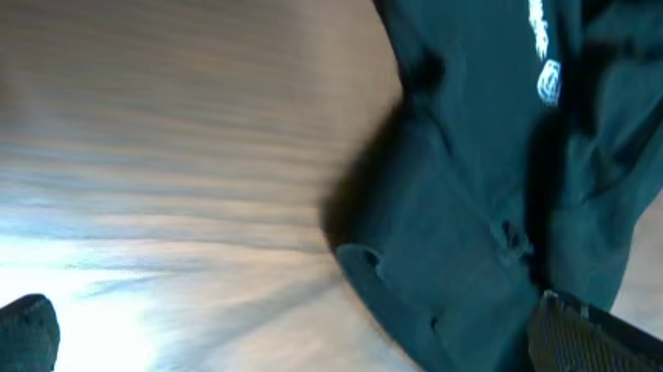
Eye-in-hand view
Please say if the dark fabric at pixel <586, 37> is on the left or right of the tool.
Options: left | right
right
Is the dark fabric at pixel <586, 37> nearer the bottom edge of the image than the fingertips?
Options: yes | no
no
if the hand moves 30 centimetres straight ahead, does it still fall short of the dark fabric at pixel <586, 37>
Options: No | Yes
No
